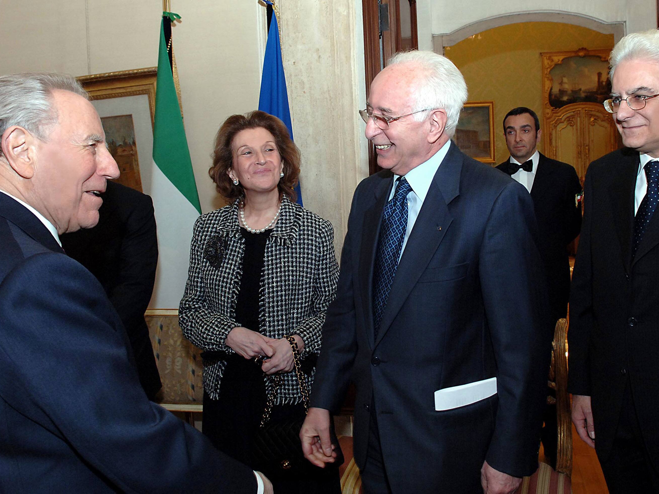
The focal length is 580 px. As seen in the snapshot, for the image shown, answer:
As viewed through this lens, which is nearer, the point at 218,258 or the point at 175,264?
the point at 218,258

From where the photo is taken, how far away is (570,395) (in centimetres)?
283

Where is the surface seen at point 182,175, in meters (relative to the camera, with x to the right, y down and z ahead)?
(-0.90, -0.44, 3.54)

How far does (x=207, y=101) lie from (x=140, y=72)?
0.52 metres

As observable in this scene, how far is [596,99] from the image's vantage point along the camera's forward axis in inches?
470

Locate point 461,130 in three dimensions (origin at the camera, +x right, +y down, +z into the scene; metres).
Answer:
(2.55, -2.25, 11.13)

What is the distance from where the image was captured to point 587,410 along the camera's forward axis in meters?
2.10

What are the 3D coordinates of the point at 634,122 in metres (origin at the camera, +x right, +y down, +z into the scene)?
(0.99, -0.40, 1.86)

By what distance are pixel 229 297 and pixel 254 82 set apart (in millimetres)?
1813

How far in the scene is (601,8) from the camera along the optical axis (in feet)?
18.4

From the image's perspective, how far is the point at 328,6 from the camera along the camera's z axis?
360 cm

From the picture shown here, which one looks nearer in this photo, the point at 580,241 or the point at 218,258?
the point at 580,241

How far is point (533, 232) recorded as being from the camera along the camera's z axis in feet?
5.80

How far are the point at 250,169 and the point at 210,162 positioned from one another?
1.32 metres

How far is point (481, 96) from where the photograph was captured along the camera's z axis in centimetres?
1179

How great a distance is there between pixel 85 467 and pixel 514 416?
3.74 ft

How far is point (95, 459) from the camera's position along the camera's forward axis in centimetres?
113

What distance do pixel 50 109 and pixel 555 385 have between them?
2.12 meters

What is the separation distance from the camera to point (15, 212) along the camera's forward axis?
3.94 feet

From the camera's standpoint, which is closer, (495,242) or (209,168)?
(495,242)

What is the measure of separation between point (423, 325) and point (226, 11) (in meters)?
2.95

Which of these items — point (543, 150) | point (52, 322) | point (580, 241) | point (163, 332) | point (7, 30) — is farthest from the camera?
point (543, 150)

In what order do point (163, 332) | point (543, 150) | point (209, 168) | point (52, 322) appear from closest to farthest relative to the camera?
point (52, 322) < point (209, 168) < point (163, 332) < point (543, 150)
